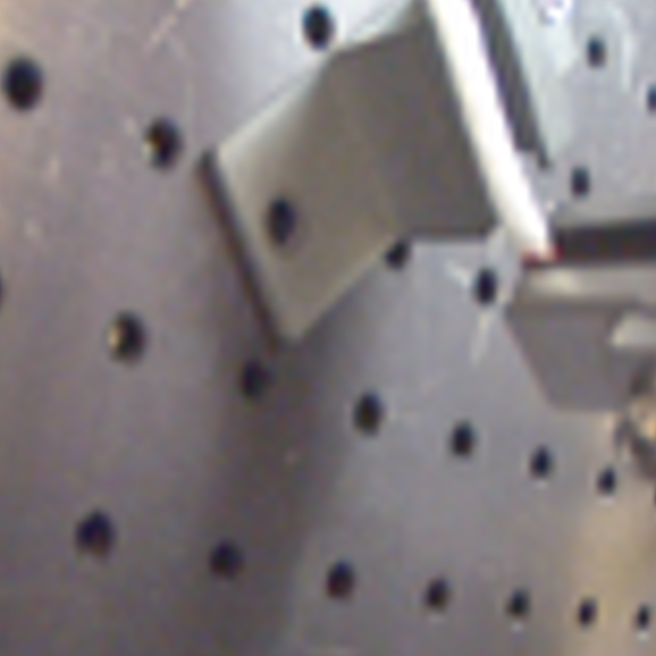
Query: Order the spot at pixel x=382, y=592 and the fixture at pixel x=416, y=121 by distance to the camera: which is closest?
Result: fixture at pixel x=416, y=121
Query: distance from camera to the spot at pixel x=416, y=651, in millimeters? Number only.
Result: 178
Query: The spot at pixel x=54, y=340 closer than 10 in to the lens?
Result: Yes
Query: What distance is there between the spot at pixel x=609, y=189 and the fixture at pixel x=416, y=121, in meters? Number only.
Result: 0.080
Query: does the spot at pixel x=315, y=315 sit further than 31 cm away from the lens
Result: No
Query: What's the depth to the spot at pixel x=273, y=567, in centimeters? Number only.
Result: 15.9
